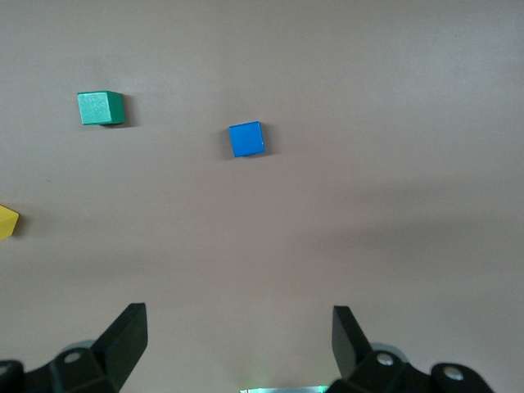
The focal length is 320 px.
Question: Reading the image from right to left, which do you come to first, the green cube at (101, 106) or the blue block at (246, 135)?
Answer: the blue block

Question: Which side of the green cube at (101, 106) is the inner side, facing the yellow cube at (8, 216), in the image, right or left?
Answer: left

Question: In this frame rotated by 180 degrees, is the blue block at (246, 135) to the left or right of the yellow cube at (8, 216)?
Answer: left

